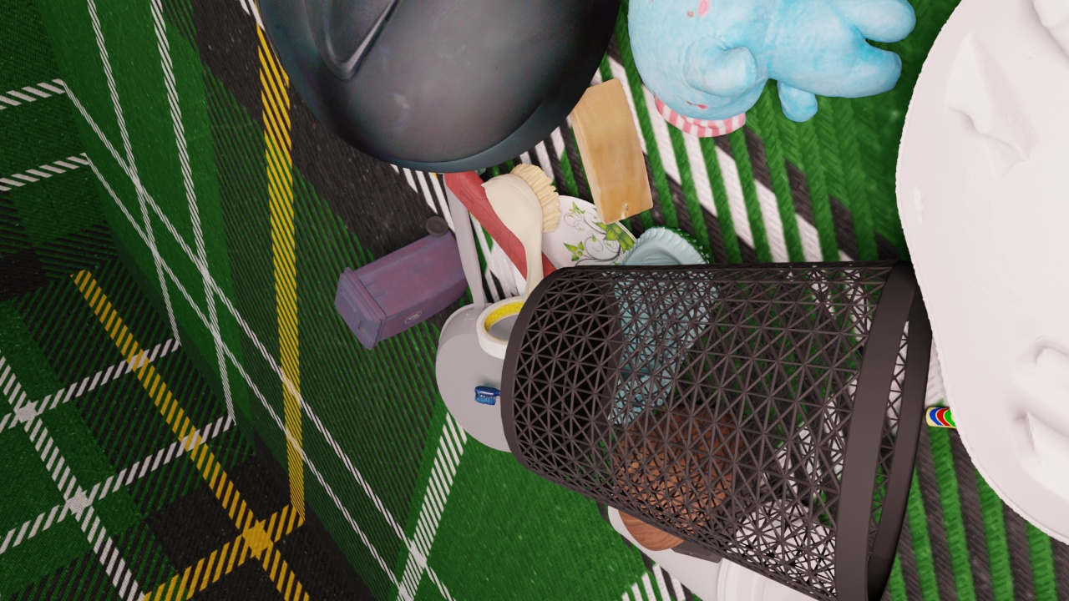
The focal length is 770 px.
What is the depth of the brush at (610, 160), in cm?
66.6
